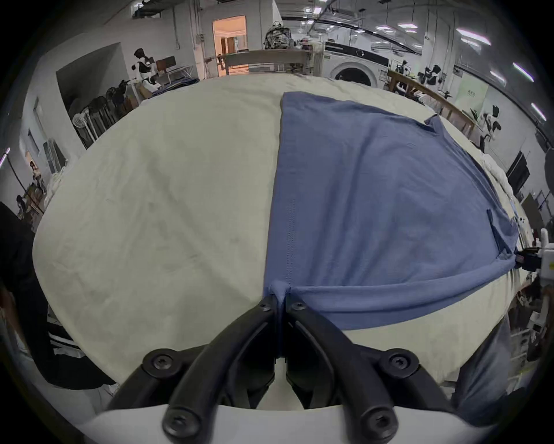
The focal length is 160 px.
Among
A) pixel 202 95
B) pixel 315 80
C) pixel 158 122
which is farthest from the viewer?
pixel 315 80

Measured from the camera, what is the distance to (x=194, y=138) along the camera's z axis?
213 mm

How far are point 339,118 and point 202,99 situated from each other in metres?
0.356

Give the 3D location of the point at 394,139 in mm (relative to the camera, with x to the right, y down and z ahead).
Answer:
(237, -167, 248)

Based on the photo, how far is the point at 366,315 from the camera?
0.494ft

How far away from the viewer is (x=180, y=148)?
20.1cm

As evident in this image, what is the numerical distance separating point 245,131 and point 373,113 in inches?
12.35

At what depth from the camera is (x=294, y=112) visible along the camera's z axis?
25.5 centimetres

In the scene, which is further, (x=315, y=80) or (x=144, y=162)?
(x=315, y=80)

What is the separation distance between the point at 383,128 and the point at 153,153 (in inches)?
17.21

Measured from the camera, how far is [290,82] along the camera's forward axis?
0.439m

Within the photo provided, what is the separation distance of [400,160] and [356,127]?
0.100m

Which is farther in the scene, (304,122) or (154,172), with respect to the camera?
(304,122)

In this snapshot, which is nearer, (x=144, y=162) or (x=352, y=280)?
(x=352, y=280)

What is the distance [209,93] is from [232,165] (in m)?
0.393

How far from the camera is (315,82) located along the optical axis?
0.479 m

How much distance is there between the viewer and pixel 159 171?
0.179 metres

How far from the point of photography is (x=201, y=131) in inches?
8.78

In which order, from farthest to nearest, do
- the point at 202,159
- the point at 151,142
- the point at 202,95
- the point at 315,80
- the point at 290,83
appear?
1. the point at 315,80
2. the point at 290,83
3. the point at 202,95
4. the point at 151,142
5. the point at 202,159

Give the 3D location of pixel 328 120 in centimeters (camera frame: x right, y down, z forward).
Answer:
(9.5, -19.0, 25.8)

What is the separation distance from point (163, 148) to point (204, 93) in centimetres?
32.6

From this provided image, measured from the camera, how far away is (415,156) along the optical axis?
0.755 ft

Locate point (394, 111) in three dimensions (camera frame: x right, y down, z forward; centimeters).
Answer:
(36.9, -34.8, 35.1)
